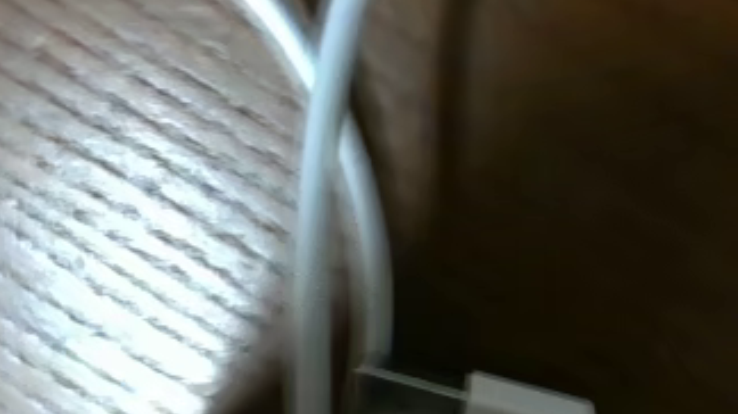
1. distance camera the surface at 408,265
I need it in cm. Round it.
9 centimetres
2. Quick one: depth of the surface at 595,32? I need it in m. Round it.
0.08 metres
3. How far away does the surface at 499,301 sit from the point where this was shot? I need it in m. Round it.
0.09 metres
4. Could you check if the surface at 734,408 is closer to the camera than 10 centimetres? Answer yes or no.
yes
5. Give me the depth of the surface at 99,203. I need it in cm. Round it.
9 centimetres
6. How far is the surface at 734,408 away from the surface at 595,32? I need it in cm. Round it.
4 centimetres
